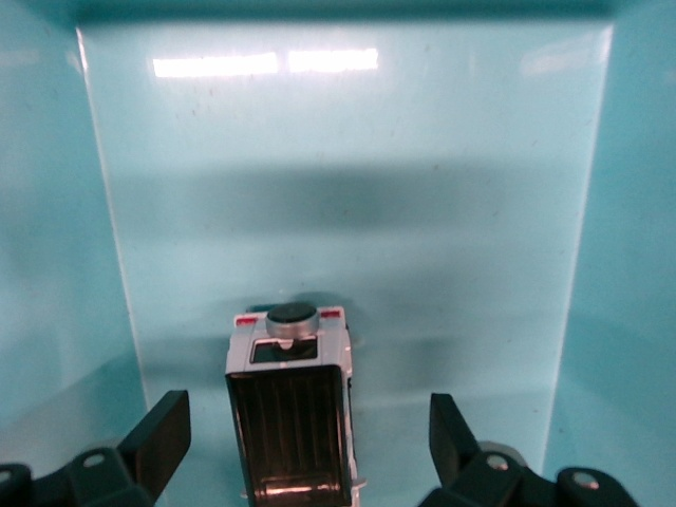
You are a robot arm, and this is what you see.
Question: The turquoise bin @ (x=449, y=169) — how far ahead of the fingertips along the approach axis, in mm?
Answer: 29 mm

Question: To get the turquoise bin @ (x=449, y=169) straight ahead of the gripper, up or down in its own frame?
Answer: up

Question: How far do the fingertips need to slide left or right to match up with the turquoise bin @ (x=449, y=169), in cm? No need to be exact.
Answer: 6 cm to the right

